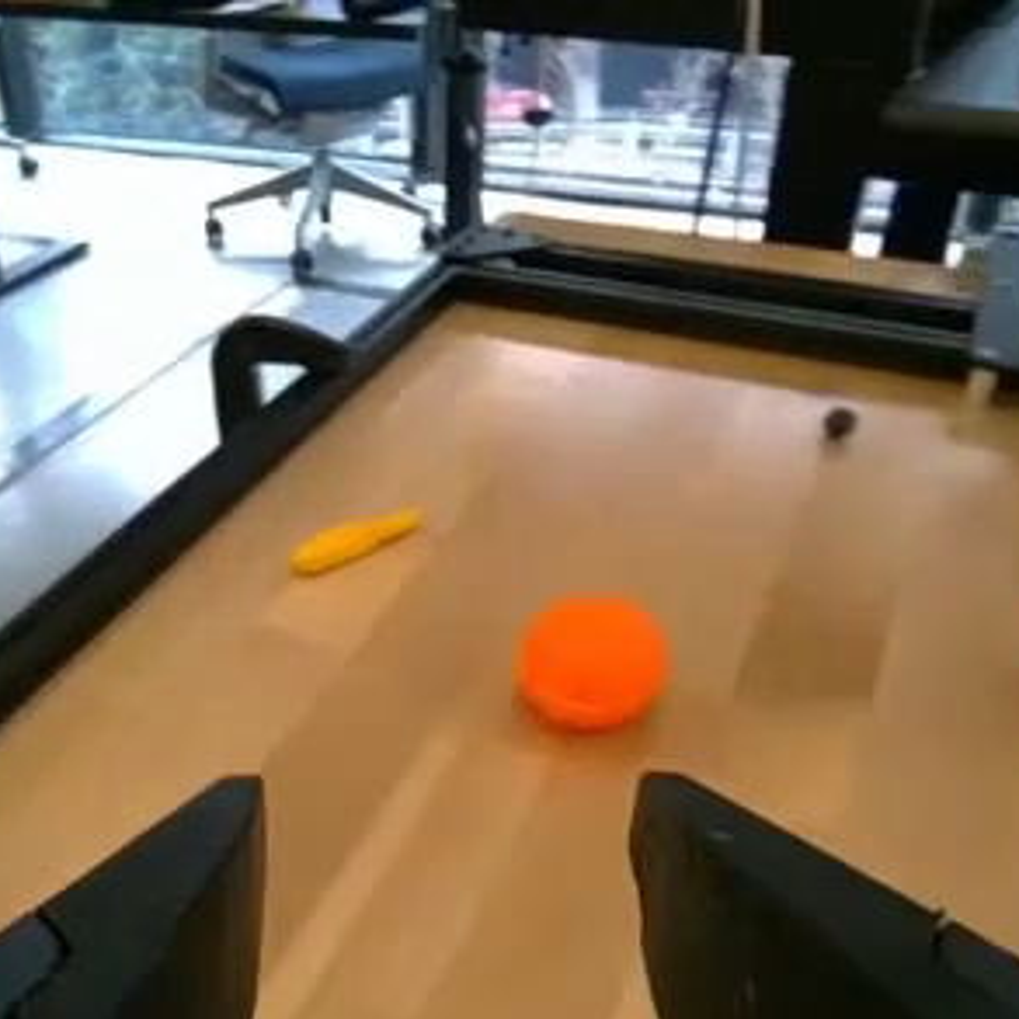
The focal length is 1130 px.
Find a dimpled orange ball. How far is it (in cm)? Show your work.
Pixel: (596, 655)
Edge pixels: (519, 664), (666, 664)
Apparent size = 666 − 519 = 147 px
Real size ≈ 5.1 cm
Depth = focal length × real size / apparent size = 1130 × 5.1 / 147 = 39.2 cm
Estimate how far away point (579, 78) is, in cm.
256.1
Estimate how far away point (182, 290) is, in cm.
283.5
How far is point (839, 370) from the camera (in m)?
0.620
